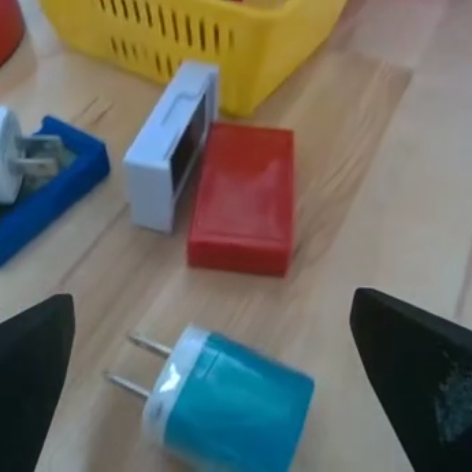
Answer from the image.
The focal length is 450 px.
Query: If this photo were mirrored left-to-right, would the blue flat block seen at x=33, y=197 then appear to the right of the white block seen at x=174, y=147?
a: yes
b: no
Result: a
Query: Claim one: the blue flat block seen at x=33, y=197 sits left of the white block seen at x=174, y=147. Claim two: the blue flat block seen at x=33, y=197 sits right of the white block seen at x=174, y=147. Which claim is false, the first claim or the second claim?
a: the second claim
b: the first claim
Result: a
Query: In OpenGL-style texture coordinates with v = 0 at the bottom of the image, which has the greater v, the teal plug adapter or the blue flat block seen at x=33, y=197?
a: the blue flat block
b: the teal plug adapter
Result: a
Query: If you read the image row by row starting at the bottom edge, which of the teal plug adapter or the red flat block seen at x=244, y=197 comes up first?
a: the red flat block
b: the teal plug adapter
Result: b
